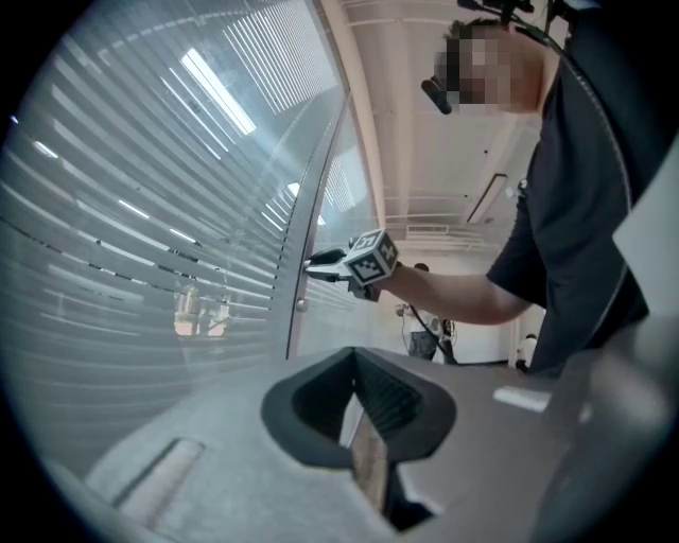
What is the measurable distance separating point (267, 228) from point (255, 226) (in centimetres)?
3.3

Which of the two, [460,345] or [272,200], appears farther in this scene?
[460,345]

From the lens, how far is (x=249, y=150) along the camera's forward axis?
23.4 cm

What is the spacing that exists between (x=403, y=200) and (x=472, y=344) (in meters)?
3.840

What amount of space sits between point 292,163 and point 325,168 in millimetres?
168

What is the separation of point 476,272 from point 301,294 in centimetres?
480.7

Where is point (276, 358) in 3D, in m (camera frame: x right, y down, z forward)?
(-0.149, 0.201, 0.309)

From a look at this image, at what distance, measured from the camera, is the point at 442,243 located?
11.906ft

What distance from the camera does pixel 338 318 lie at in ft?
2.380

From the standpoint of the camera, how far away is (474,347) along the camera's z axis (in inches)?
116.66

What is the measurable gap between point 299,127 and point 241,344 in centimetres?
55.8

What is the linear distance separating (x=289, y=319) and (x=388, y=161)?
3345 mm

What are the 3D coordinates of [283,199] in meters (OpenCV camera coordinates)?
(-0.140, -0.159, 0.344)

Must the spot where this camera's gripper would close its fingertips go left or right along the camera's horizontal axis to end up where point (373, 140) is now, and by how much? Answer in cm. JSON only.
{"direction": "right", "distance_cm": 45.8}

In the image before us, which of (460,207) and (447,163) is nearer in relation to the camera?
(447,163)

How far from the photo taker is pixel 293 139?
1.154ft

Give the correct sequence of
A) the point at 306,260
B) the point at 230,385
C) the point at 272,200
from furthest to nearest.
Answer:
the point at 306,260
the point at 272,200
the point at 230,385

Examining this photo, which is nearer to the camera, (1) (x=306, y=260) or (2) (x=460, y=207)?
(1) (x=306, y=260)

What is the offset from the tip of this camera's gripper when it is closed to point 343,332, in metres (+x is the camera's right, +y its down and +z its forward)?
(-0.012, 0.275, 0.668)

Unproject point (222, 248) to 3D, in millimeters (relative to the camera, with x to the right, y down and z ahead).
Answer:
(-187, -29, 211)

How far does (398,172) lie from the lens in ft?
9.414

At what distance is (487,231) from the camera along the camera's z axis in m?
3.478

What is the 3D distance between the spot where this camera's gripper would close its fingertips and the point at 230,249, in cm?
23.7

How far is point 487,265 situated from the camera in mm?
3506

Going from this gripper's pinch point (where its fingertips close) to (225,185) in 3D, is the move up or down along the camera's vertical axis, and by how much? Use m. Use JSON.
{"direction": "up", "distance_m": 0.185}

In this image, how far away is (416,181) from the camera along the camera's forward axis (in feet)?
9.774

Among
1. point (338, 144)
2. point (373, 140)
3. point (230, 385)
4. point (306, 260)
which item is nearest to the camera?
point (230, 385)
